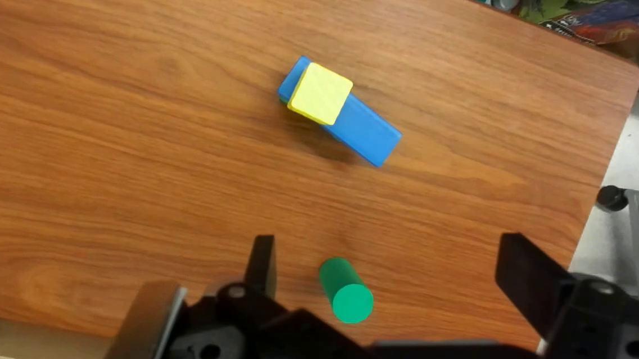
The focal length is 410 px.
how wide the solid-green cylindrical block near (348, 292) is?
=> 2.8 centimetres.
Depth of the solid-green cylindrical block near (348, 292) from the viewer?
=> 29.6 centimetres.
